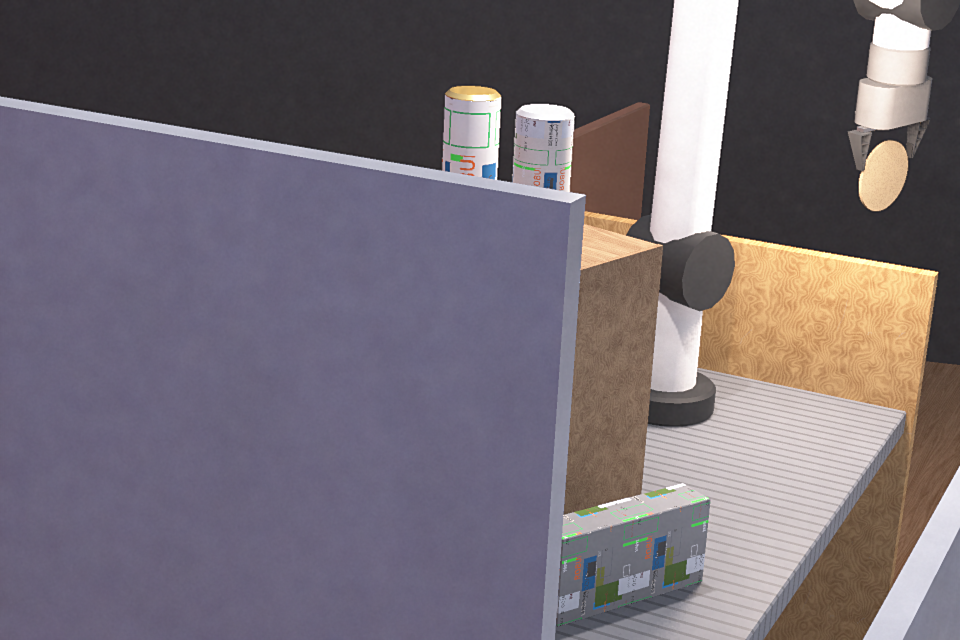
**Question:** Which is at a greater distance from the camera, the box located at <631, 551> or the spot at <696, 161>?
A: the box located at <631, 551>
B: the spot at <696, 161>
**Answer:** B: the spot at <696, 161>

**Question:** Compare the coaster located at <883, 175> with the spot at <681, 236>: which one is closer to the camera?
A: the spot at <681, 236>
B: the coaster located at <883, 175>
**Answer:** A: the spot at <681, 236>

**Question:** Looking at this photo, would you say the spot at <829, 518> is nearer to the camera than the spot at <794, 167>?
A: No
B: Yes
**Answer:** B: Yes

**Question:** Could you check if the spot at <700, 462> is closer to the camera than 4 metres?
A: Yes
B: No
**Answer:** A: Yes

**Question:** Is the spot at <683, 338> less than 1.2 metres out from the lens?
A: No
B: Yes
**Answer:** A: No

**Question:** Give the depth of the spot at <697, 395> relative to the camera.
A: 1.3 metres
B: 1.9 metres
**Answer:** B: 1.9 metres

